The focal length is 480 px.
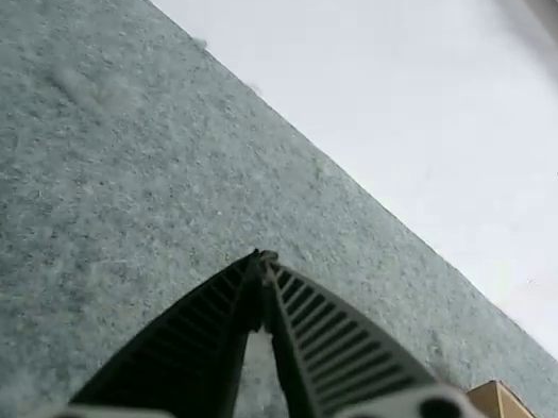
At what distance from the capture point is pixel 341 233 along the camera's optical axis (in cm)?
41.5

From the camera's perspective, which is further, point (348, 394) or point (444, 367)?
point (444, 367)

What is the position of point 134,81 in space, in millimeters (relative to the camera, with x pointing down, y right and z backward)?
(-87, -99, -328)

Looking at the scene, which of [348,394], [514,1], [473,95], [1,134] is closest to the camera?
[348,394]

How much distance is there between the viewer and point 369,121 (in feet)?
1.518

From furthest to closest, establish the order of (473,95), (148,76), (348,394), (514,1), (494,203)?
(494,203), (473,95), (514,1), (148,76), (348,394)

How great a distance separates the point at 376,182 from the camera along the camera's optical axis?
1.654 ft

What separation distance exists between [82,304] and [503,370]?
0.447m

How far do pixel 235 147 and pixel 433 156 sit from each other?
21.8cm

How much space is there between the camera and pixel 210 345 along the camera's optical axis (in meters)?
0.099

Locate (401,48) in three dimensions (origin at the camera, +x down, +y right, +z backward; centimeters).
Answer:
(-14.1, 10.7, -41.6)

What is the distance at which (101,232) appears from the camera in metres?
0.238

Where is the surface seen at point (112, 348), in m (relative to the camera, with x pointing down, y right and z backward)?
(0.059, -0.071, -0.208)

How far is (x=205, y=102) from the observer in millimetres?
379

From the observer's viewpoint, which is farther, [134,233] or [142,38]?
[142,38]

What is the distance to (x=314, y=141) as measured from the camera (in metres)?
0.480

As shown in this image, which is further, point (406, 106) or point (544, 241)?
point (544, 241)

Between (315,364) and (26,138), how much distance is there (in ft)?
0.680

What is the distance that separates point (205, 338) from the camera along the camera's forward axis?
3.95 inches

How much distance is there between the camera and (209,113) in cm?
37.4

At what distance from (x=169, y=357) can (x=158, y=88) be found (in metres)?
0.282

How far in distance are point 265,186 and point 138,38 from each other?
0.480 ft

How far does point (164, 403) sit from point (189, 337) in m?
0.019
